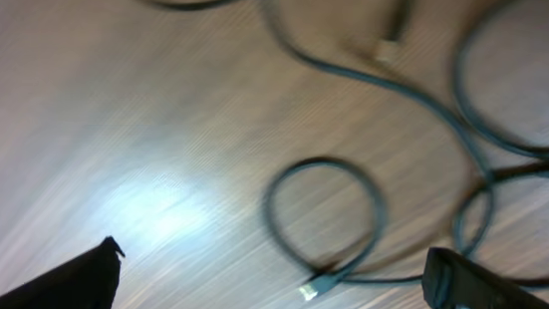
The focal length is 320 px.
In this photo, does the point at <455, 274> lie less than 4 centimetres from the point the shot was taken from?
A) Yes
B) No
B)
What's the spatial distance between the point at <304, 29> and the point at <45, 285>?
A) 21.4 centimetres
B) 10.5 centimetres
A)
From the camera, how far is the point at <202, 238>?
A) 29.4 centimetres
B) 54.2 centimetres
A)
Between the point at <304, 29> and the point at <300, 257>, which is further from where the shot was taken?
A) the point at <300, 257>
B) the point at <304, 29>
A)
What's the camera depth reading for the point at <424, 114>?
A) 7.6 centimetres
B) 22.5 centimetres
C) 13.1 centimetres
B)
Where along the depth axis is the point at <368, 21>, counting from the camera?
A) 4.6 centimetres
B) 7.7 centimetres
C) 13.1 centimetres
D) 22.0 centimetres
D)
So how far away from us is the point at <45, 285> in this picture?
A) 18.5 centimetres
B) 4.1 centimetres
C) 11.2 centimetres
D) 6.8 centimetres
D)
Now find how far the point at <202, 238> is from the point at <424, 114>.
A) 13.5 centimetres
B) 5.5 centimetres
C) 21.1 centimetres
D) 8.6 centimetres
C)
